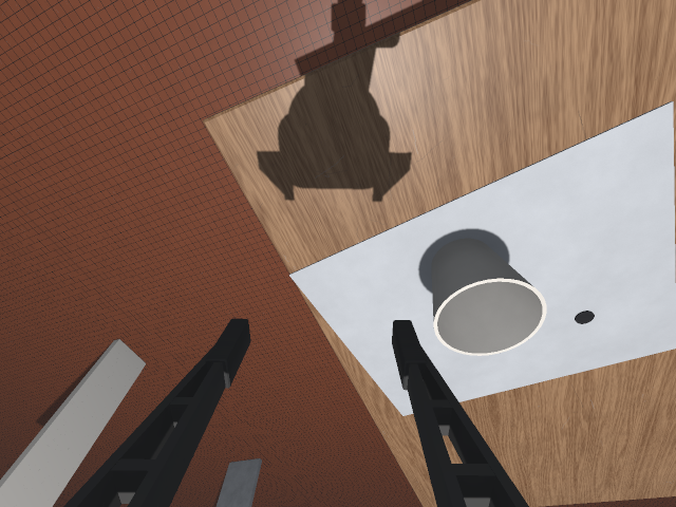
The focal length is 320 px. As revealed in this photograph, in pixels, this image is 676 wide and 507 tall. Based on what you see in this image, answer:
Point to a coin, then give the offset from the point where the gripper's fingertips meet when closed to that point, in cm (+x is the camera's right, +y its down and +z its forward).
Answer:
(584, 317), offset (27.9, 3.4, 20.2)

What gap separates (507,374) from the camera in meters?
0.41

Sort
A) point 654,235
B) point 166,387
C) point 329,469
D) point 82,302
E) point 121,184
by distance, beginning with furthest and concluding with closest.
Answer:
point 329,469, point 166,387, point 82,302, point 121,184, point 654,235

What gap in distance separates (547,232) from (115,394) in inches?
79.02

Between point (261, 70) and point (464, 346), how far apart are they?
3.320ft

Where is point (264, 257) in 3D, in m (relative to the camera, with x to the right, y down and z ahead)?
(-0.316, 0.016, 1.368)

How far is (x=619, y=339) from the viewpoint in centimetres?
36.8

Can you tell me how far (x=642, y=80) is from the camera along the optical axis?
228 mm

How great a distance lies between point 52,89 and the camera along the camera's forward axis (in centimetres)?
103.8

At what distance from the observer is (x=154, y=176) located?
118.9cm

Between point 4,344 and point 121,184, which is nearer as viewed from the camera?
point 121,184

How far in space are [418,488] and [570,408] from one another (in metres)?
0.34

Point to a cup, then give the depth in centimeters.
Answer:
[485, 305], 30.7 centimeters

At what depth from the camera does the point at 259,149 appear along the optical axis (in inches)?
10.59

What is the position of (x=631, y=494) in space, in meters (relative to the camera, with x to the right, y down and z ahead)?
(0.543, 0.447, 0.588)

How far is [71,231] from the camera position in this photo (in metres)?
1.35

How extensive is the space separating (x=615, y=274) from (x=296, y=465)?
2729 mm

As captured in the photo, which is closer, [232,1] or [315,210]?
[315,210]

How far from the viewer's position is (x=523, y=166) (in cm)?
26.6
